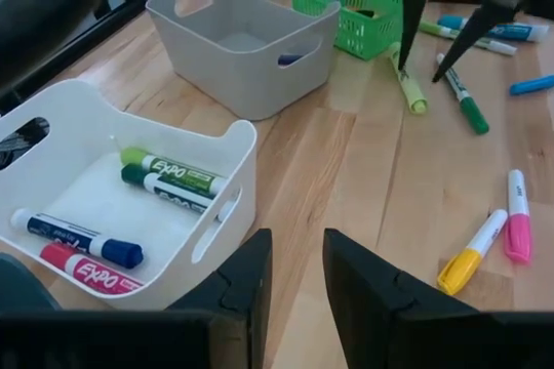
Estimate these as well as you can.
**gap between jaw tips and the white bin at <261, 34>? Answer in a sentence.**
Measured from the fingertips, the white bin at <261, 34> is 16.0 inches away.

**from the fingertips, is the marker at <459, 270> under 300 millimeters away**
Yes.

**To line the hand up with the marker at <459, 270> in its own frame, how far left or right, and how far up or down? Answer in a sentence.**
The in-plane displacement from the gripper axis to the marker at <459, 270> amounts to 4.5 inches to the right and 2.7 inches down.

